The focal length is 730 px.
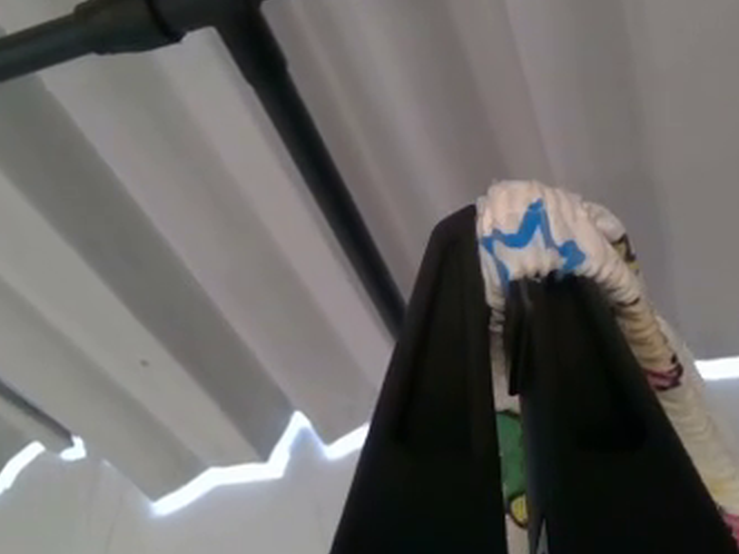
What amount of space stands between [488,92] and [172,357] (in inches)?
27.65

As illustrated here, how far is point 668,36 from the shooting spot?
837 mm

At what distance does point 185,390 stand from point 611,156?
0.839m

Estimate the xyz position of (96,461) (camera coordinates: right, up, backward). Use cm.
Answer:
(-58.7, -39.9, -164.8)

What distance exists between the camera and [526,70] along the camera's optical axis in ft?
2.895

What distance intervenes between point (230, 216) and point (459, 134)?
0.364 m

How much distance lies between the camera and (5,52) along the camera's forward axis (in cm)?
33.7

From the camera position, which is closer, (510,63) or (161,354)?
(510,63)

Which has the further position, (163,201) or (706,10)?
(163,201)

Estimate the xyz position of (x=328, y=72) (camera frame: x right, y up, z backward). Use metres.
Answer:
(-0.051, 0.261, -0.923)

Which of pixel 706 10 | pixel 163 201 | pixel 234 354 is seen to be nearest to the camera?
pixel 706 10

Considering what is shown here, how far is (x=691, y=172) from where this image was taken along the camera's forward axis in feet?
3.230

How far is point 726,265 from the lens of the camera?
111.2 cm

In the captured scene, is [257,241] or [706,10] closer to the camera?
[706,10]

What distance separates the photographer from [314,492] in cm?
141.8

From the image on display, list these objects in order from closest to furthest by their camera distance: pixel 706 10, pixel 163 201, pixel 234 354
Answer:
pixel 706 10 < pixel 163 201 < pixel 234 354

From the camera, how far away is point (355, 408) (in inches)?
56.82

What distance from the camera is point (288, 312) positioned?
126.2 centimetres

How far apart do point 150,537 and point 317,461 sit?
1.198 ft

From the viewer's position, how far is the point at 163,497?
1.539 m

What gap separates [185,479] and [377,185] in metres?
0.819

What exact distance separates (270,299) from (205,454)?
0.461 metres

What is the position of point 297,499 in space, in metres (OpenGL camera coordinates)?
(-0.134, -0.422, -1.423)
